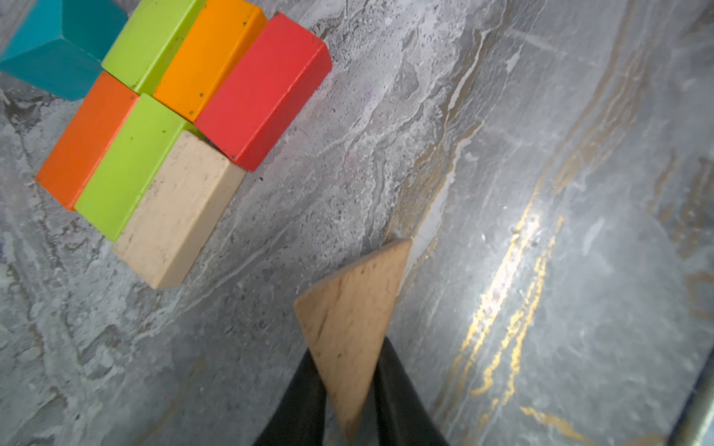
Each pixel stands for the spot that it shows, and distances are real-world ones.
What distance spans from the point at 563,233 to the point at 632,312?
0.101ft

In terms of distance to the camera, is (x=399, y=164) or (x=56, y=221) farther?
(x=56, y=221)

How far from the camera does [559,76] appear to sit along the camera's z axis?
98mm

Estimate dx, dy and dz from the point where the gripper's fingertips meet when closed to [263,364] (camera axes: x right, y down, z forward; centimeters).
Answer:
(-3.7, 0.9, 0.8)

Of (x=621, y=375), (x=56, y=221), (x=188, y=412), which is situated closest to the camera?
(x=621, y=375)

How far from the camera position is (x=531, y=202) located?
0.094 metres

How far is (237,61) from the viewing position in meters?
0.111

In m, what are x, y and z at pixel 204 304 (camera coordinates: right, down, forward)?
(-0.065, 0.039, 0.111)

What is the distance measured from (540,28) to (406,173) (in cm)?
7.7

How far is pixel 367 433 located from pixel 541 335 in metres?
0.071

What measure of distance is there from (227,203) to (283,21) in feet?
0.252

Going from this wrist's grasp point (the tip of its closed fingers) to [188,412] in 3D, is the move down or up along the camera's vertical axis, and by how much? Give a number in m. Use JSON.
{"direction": "down", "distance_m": 0.030}

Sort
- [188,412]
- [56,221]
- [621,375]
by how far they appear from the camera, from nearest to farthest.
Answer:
[621,375]
[188,412]
[56,221]

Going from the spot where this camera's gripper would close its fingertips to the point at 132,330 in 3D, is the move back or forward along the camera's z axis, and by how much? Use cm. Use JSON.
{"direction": "forward", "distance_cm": 2.0}

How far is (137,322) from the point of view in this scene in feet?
0.379

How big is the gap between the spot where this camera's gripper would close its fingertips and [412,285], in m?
0.033

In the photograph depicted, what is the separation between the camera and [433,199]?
0.327 feet

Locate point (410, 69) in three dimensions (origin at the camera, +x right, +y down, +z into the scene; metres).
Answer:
(0.026, -0.057, 0.108)

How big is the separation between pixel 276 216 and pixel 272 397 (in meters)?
0.069

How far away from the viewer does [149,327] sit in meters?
0.114

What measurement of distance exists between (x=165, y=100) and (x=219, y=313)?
91mm

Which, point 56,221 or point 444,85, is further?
point 56,221

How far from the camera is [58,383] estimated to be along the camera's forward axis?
0.119 m

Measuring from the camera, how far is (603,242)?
0.088 m

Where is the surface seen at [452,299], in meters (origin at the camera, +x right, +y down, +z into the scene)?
(0.038, 0.031, 0.094)

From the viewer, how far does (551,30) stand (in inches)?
3.96

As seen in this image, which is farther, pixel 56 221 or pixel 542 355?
pixel 56 221
